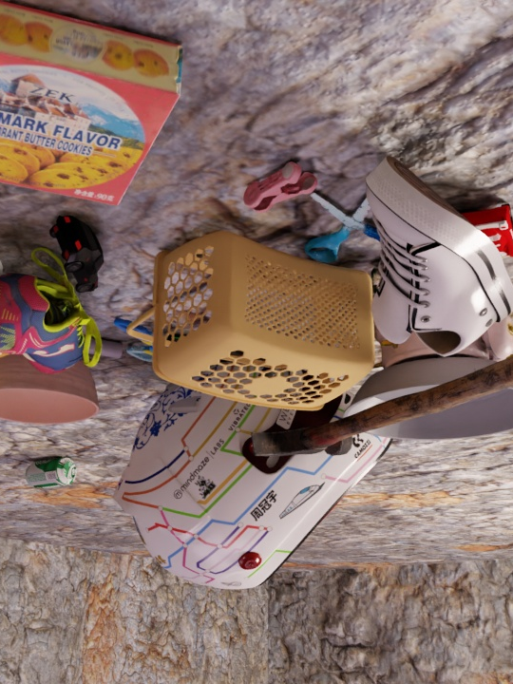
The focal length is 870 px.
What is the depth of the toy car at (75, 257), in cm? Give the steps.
Endpoints: (63, 215), (94, 289)
True size: about 7.0 cm
Size in pixels = sqrt((94 - 63)^2 + (289 - 215)^2) = 80 px
Depth = focal length * true size / size in pixels = 870 * 7.0 / 80 = 76.1 cm
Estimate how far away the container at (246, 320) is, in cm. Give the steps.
Endpoints: (144, 317), (372, 317)
True size: about 20.6 cm
Size in pixels = 372 - 144 = 228 px
Depth = focal length * true size / size in pixels = 870 * 20.6 / 228 = 78.6 cm
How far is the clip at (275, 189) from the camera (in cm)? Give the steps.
Endpoints: (243, 201), (314, 174)
True size: about 5.7 cm
Size in pixels = sqrt((314 - 243)^2 + (201 - 174)^2) = 76 px
Depth = focal length * true size / size in pixels = 870 * 5.7 / 76 = 65.2 cm
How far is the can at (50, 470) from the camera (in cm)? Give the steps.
Endpoints: (24, 474), (76, 469)
True size: about 9.8 cm
Size in pixels = sqrt((76 - 24)^2 + (474 - 469)^2) = 52 px
Depth = focal length * true size / size in pixels = 870 * 9.8 / 52 = 164.0 cm
